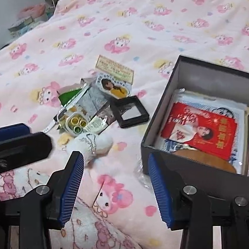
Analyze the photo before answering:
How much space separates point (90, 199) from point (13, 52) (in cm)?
65.2

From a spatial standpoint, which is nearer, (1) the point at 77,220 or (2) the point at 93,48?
(1) the point at 77,220

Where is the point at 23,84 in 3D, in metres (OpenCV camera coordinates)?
(-0.311, -0.118, 0.483)

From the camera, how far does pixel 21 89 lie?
1.561 ft

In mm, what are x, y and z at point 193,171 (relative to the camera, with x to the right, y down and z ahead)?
(99, 70, 241)

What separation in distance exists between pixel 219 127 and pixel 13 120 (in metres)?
0.501

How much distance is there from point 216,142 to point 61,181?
289 mm

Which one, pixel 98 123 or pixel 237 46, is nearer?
pixel 98 123

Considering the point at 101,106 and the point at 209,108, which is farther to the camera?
the point at 101,106

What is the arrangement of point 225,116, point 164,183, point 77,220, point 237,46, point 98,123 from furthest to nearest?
1. point 237,46
2. point 98,123
3. point 225,116
4. point 77,220
5. point 164,183

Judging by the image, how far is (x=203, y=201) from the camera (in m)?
0.070

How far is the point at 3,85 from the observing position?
19.38 inches

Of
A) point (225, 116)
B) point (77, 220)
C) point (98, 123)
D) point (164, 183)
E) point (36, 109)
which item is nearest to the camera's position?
point (164, 183)

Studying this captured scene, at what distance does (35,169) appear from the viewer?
1.024 ft

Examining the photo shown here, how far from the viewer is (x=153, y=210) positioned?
10.04 inches

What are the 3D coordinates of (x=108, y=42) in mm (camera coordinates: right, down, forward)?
(-54, -276, 564)

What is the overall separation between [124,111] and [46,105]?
217 mm

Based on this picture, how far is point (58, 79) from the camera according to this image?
1.609 ft

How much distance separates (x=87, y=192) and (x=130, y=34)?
0.514 meters

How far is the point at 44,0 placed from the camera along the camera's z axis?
1885 mm

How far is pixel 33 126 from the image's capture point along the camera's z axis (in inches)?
16.41

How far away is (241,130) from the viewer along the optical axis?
303 millimetres

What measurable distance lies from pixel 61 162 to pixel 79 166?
245 millimetres
